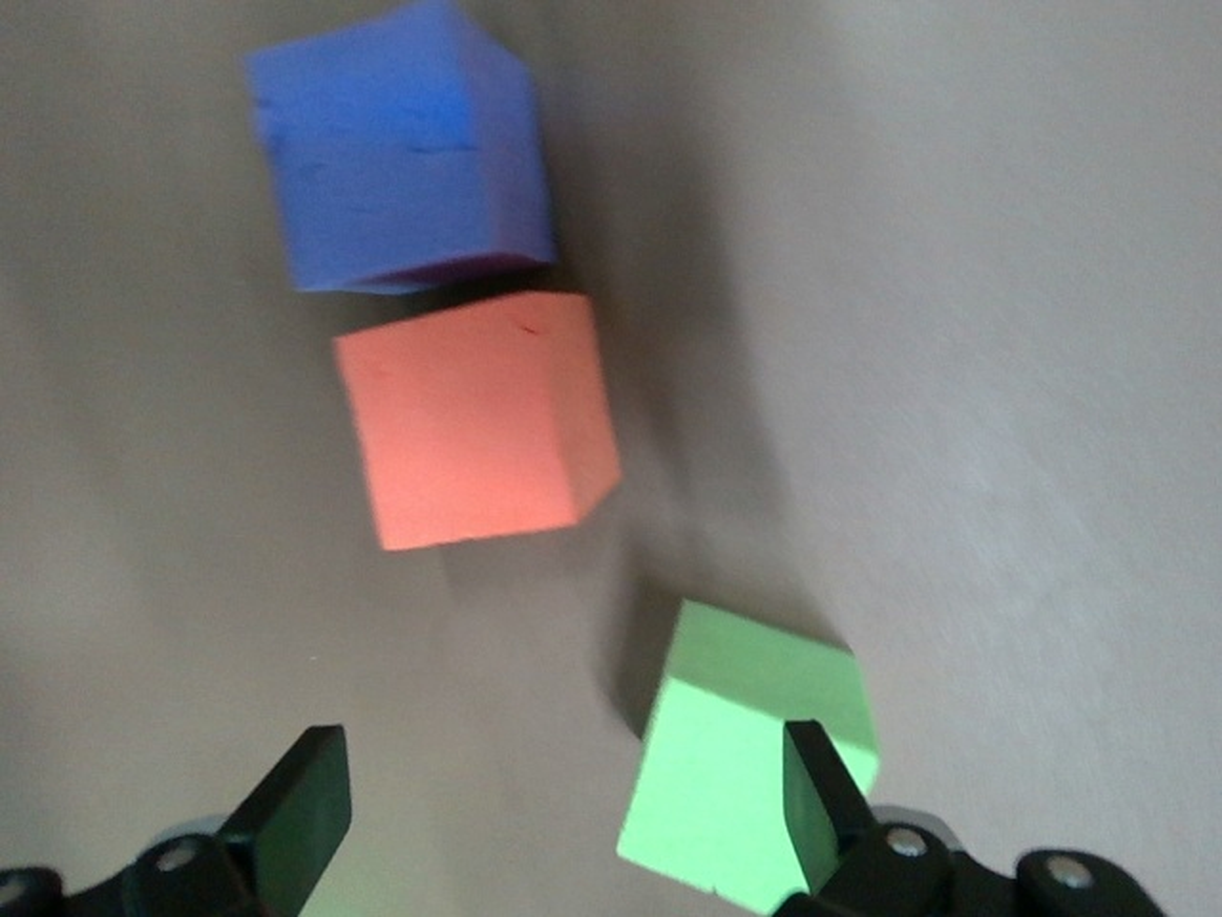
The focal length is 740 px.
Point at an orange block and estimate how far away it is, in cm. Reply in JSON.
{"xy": [478, 400], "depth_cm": 19.5}
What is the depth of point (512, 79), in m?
0.217
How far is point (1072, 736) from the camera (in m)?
0.236
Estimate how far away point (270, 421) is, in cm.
27.8
